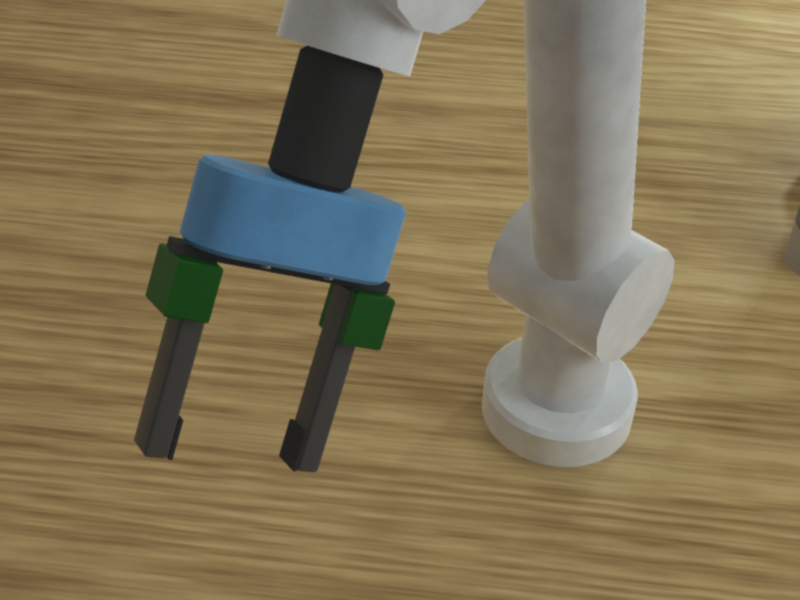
Say whether pixel (145, 381) is located less than 0.59 metres from the camera that shot this.
A. No
B. Yes
-> A
Say whether pixel (465, 240) is located less than 2 metres from the camera that shot this.
A. No
B. Yes
-> B
Say whether pixel (594, 327) is located less than 2 metres from the camera that shot this.
A. No
B. Yes
-> B
Say whether pixel (635, 204) is located less than 0.7 metres from the camera that shot this.
A. Yes
B. No
-> B
Say whether pixel (493, 400) is located less than 0.5 metres from the camera that shot this.
A. Yes
B. No
-> B
